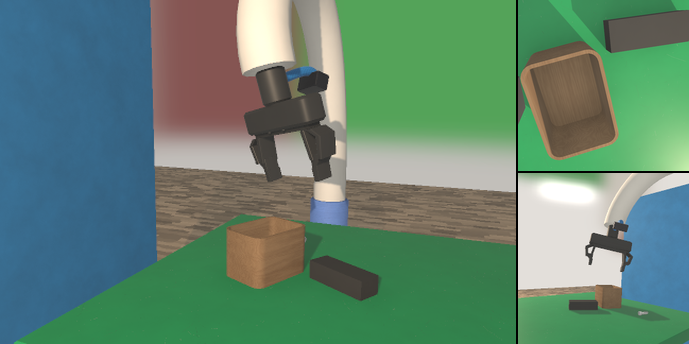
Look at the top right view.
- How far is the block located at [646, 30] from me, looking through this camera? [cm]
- 23.9 centimetres
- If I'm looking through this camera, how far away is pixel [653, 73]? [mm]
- 285 millimetres
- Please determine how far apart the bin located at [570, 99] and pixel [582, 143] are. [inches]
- 2.4 inches
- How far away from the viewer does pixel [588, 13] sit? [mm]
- 245 millimetres
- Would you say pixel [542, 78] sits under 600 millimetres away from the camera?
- yes
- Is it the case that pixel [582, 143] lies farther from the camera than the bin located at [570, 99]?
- no
